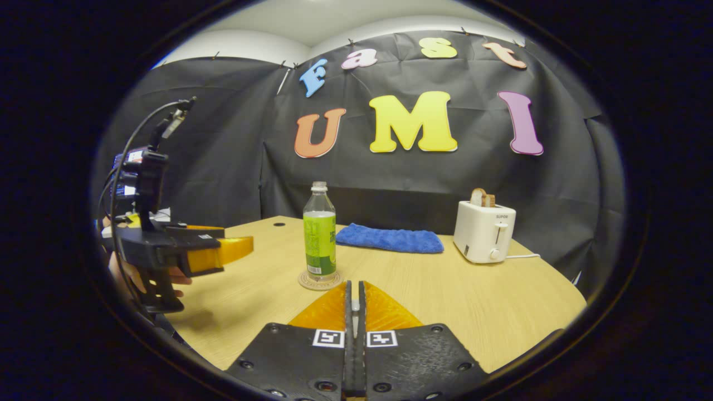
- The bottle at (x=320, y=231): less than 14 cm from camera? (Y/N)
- N
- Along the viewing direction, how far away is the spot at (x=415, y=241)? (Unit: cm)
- 54.0 cm
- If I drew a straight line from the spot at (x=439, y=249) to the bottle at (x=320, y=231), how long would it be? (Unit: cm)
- 36.7 cm
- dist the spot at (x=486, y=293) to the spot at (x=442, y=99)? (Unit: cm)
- 75.1 cm
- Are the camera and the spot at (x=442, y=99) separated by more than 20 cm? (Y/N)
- Y
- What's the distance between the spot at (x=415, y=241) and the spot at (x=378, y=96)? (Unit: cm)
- 73.3 cm
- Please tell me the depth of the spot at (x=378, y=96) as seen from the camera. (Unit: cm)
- 68.3 cm
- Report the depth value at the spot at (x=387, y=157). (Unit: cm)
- 69.1 cm
